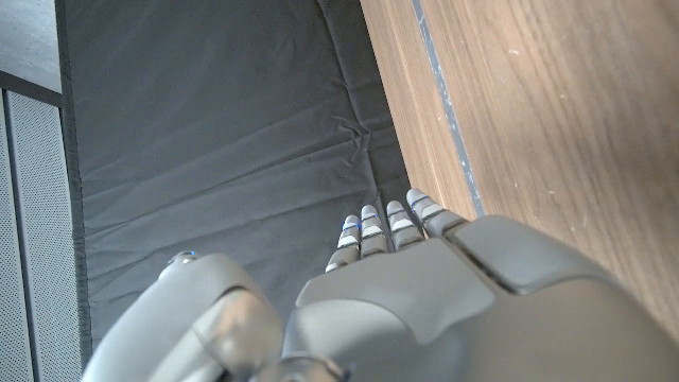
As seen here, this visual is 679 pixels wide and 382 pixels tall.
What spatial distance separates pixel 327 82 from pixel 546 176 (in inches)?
19.52

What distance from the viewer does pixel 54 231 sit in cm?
113.9

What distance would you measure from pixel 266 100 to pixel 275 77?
5.5cm

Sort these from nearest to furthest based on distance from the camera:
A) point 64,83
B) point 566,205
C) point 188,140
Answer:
1. point 566,205
2. point 188,140
3. point 64,83

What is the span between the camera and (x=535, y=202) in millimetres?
162

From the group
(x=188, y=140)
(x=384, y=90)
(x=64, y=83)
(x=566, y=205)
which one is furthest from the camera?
(x=64, y=83)

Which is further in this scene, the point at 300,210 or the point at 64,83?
the point at 64,83

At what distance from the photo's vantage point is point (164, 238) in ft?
1.901

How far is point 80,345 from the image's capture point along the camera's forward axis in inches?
22.86

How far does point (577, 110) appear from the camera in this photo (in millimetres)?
117

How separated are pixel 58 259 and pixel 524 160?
1759mm

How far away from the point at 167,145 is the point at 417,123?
611 mm

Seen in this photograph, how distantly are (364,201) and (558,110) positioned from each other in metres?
0.392

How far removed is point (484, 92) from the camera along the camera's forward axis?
0.186m

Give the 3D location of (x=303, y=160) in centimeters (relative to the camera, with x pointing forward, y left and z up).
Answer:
(54.4, 7.0, 7.8)

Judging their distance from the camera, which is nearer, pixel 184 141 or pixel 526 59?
pixel 526 59

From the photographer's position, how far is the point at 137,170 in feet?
2.019

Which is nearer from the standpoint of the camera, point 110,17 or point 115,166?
point 115,166

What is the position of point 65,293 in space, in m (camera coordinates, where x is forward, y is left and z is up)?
(1.063, 1.211, -0.397)

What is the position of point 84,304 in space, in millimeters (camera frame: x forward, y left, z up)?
(594, 629, -246)

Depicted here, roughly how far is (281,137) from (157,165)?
1.107 ft

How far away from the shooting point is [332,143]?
537 mm

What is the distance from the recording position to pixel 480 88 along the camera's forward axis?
0.621ft
